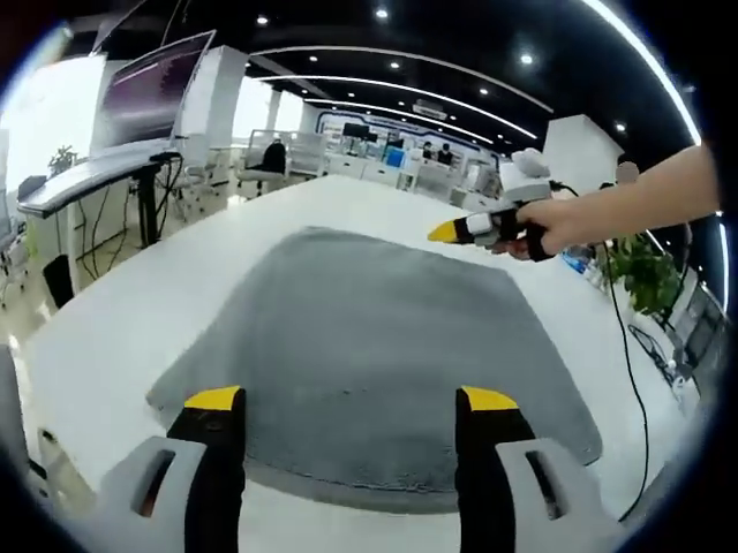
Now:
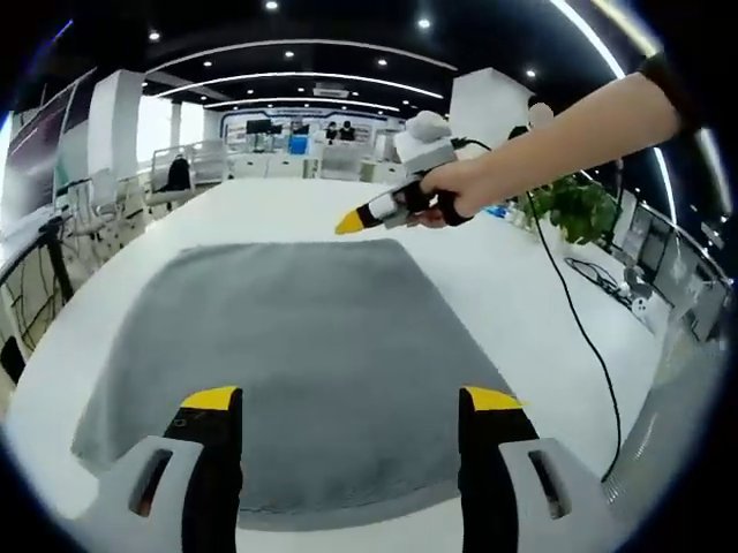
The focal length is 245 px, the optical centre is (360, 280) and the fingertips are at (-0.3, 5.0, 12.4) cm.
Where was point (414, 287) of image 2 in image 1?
[520, 312]
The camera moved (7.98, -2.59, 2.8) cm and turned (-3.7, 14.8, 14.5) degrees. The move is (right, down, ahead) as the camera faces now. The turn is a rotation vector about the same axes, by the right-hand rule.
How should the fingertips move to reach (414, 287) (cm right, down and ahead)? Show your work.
Match in image 1: (520, 312)
Lens distortion: too large to triangulate
Depth ~ 30.8 cm
Right of the camera ~ 7.0 cm
Down from the camera ~ 0.9 cm
Offset = (right, down, depth) - fingertips = (7.0, 0.9, 30.8) - (-0.3, 5.0, 12.4) = (7.3, -4.1, 18.4) cm
Between the fingers? no
